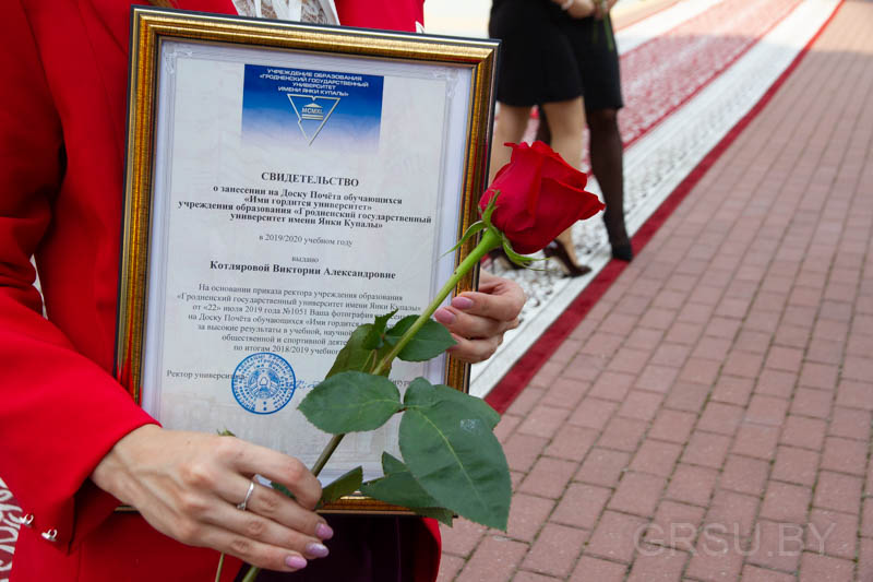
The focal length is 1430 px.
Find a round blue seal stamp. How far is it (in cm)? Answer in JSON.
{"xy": [263, 383], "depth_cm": 95.7}
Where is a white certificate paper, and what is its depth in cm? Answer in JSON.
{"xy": [293, 230], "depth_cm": 94.7}
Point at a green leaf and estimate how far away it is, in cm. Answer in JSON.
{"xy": [456, 459], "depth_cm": 80.4}
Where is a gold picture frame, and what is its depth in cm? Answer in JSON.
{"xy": [172, 173], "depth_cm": 93.0}
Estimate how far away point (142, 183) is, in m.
0.924
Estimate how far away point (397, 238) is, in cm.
95.6
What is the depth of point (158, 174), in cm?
92.7
